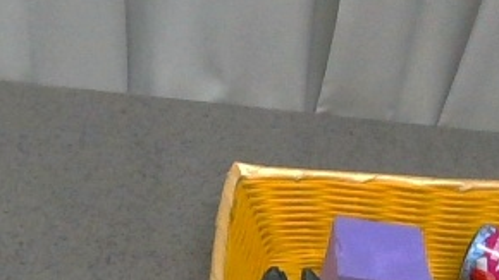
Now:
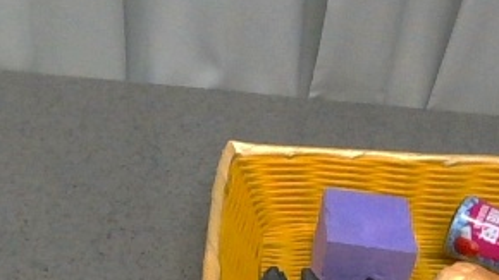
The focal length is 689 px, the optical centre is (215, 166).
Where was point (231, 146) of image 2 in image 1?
[236, 169]
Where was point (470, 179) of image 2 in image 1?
[485, 205]
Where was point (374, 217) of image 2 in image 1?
[386, 248]
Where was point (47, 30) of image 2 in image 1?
[46, 40]
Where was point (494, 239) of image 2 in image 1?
out of view
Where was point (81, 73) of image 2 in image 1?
[82, 84]
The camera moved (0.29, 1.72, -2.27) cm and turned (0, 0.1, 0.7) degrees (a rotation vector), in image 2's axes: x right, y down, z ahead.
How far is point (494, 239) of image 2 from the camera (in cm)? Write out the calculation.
In image 1: out of view, so can't triangulate
Depth ≈ 47.8 cm
